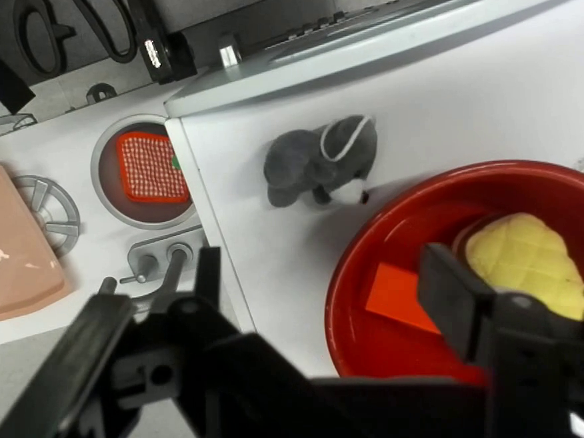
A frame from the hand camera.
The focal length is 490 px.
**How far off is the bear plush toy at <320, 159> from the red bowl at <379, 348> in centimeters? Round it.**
Looks like 13 centimeters.

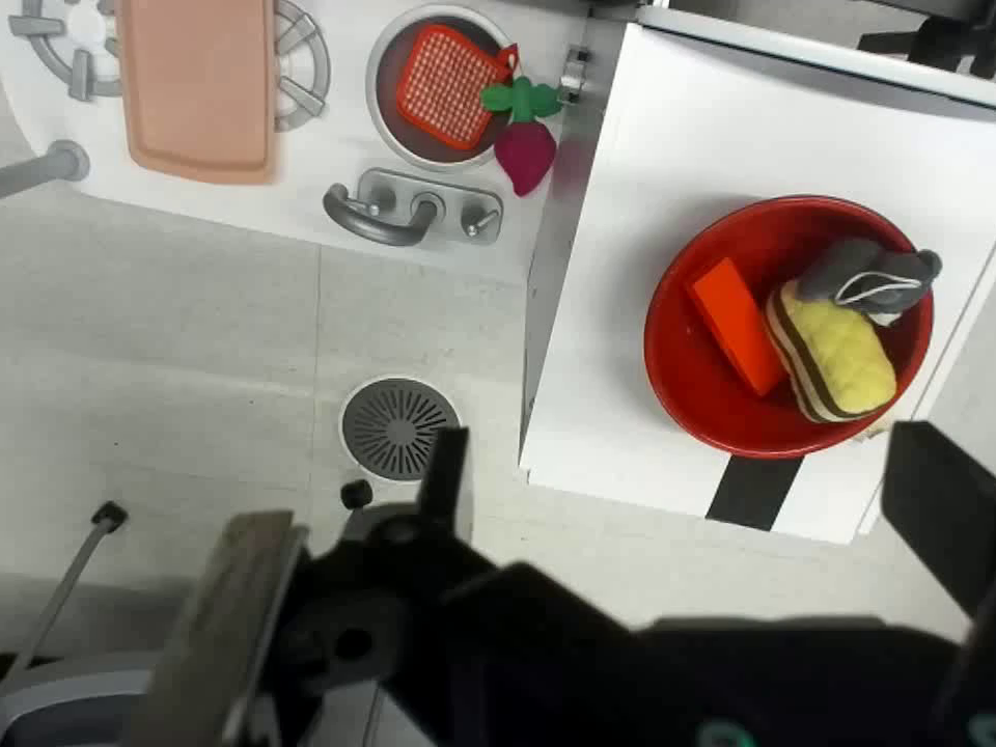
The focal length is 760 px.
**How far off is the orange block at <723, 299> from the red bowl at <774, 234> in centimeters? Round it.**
Looks like 5 centimeters.

